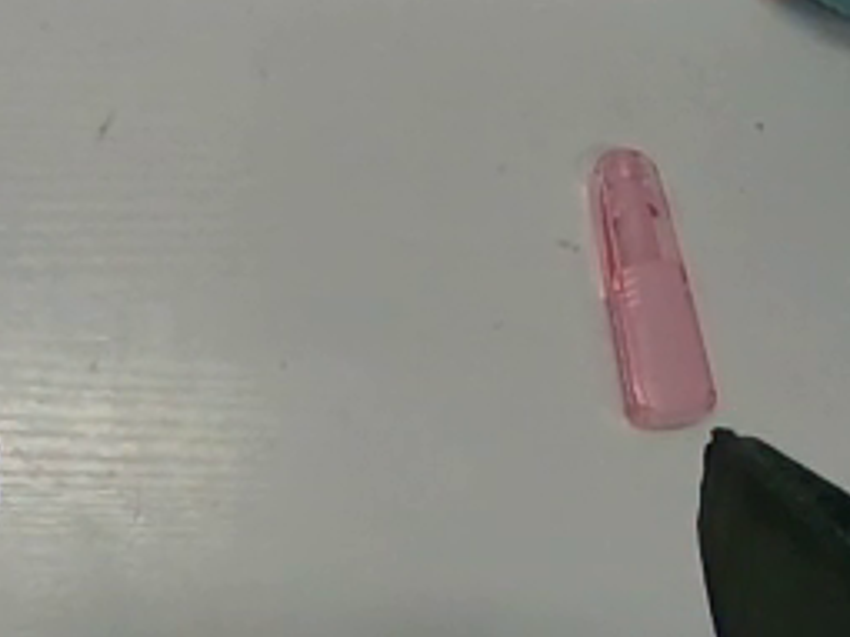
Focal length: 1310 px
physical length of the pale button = no pale button in view
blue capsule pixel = not in the image
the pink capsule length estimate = 8.7 cm
